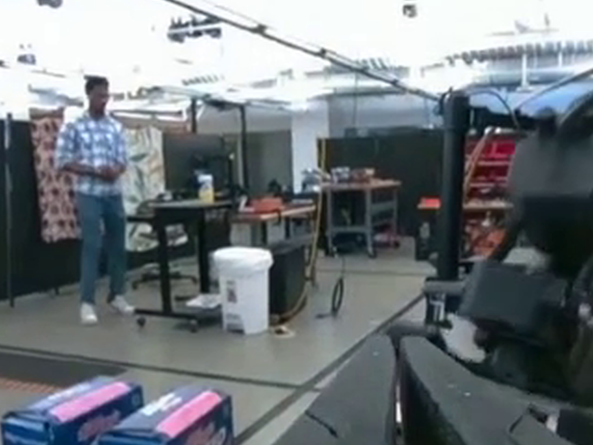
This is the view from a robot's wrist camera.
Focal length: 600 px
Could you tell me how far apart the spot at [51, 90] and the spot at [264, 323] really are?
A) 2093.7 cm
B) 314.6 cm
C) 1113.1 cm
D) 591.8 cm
B) 314.6 cm
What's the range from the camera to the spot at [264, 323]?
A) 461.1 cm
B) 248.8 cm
A) 461.1 cm
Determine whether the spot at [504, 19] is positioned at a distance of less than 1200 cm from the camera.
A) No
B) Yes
B) Yes
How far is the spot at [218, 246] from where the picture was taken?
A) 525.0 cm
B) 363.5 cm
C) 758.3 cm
A) 525.0 cm
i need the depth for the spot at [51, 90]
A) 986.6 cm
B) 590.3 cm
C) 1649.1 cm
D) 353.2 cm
B) 590.3 cm
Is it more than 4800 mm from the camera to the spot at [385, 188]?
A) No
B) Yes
B) Yes
